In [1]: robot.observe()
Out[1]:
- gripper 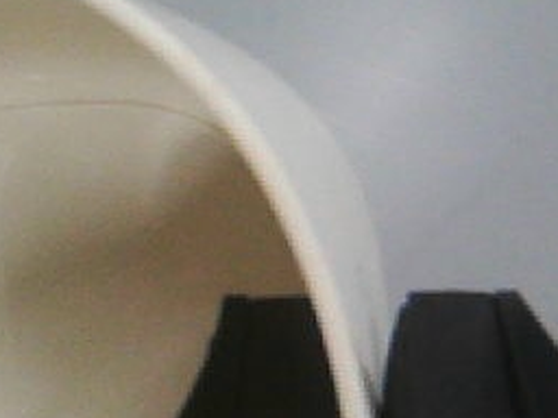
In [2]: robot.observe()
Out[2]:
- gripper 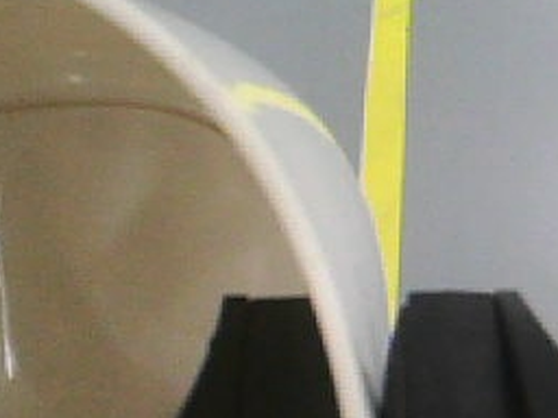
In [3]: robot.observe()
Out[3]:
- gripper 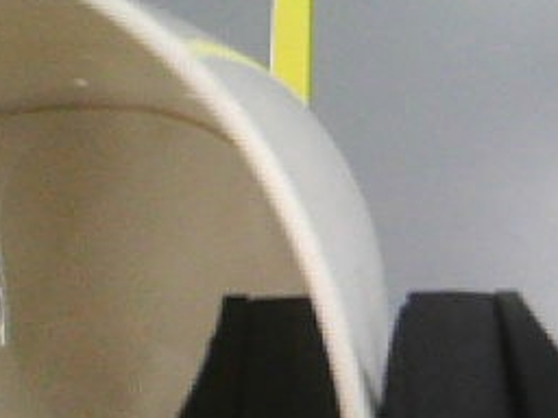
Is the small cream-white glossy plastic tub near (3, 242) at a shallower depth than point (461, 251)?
Yes.
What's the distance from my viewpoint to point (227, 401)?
The depth is 10.6cm.
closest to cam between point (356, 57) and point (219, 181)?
It looks like point (219, 181) is nearer.
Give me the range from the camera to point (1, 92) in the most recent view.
Estimated at 19.7cm.
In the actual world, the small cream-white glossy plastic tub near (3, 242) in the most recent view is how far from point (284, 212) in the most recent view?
It comes to 11.1cm.
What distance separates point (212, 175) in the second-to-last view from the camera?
The depth is 20.2cm.
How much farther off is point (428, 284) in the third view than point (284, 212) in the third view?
112.1cm more distance.
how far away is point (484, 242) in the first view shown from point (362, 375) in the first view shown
It's about 119.7cm.
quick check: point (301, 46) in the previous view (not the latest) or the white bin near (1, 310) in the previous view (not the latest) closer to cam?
It's the white bin near (1, 310) in the previous view (not the latest).
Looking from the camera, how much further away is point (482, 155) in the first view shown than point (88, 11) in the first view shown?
118.8cm more distance.
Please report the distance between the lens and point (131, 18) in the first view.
About 13.2cm from the camera.
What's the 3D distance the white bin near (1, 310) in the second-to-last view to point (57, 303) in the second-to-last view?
Estimated: 1.0cm.
